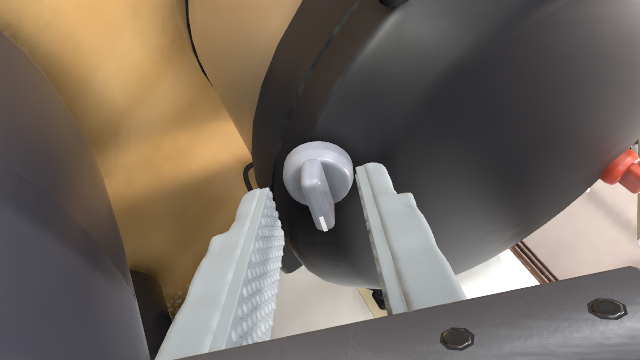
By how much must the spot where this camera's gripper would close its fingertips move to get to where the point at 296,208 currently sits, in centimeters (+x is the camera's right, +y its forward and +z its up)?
(-1.1, 3.8, -0.4)

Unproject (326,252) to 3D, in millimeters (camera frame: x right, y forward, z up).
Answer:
(3, 247, -39)

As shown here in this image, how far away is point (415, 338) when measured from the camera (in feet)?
0.221

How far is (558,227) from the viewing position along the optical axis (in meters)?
3.084

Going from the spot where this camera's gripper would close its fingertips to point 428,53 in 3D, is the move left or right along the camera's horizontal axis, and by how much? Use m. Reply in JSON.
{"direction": "right", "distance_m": 0.041}

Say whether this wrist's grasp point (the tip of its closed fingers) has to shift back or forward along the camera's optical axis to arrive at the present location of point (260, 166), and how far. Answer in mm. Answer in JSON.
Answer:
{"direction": "forward", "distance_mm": 58}

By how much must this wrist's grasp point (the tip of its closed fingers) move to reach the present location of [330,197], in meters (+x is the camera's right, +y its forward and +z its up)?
(0.005, 0.007, 0.002)

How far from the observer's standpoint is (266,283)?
0.140 meters

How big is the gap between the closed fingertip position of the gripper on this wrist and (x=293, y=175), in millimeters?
16

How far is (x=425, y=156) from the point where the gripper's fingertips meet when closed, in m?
0.053

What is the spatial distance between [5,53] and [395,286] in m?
0.305

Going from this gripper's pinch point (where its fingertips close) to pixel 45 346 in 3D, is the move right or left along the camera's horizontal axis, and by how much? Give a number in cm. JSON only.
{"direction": "left", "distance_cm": 10.5}

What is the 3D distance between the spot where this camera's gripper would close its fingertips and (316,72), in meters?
0.054

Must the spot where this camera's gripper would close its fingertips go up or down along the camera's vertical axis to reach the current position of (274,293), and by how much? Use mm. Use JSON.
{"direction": "down", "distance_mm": 26}

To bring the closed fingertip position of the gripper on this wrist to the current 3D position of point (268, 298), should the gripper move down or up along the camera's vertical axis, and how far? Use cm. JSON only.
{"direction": "down", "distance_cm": 2.6}

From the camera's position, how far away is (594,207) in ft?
9.820

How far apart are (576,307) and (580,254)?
3357 mm

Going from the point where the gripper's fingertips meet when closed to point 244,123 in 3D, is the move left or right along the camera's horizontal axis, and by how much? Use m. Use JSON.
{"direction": "left", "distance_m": 0.044}

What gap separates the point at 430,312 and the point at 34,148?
25.4 centimetres

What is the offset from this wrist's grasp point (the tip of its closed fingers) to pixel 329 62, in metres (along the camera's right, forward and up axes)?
(0.004, 0.001, 0.057)
